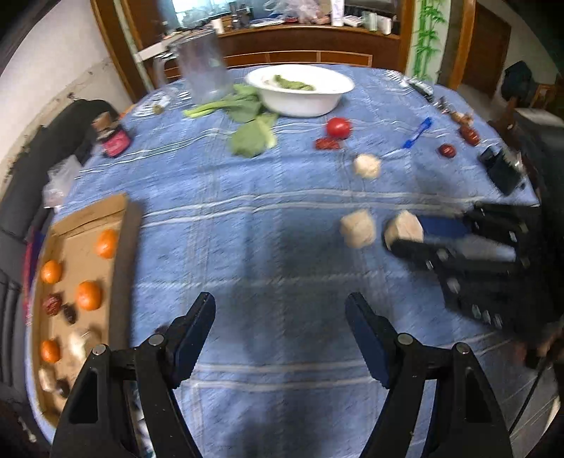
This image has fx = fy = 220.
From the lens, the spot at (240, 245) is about 189 mm away.
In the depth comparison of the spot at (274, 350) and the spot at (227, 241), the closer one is the spot at (274, 350).
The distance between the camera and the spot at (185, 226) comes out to 207 mm.
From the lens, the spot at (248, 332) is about 153 mm away.
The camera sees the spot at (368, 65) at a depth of 588 mm.
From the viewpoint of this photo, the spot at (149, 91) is 996 mm away.
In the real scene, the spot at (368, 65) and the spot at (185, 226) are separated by 869 mm, point to point.
